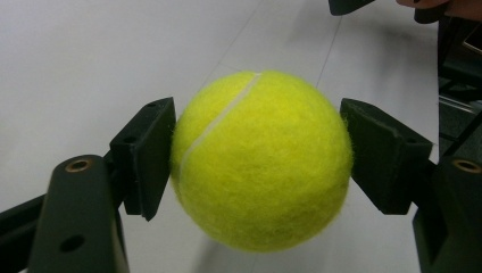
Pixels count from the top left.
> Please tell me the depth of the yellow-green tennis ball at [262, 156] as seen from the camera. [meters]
0.079 m
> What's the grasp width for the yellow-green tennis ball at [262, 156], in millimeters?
67 mm
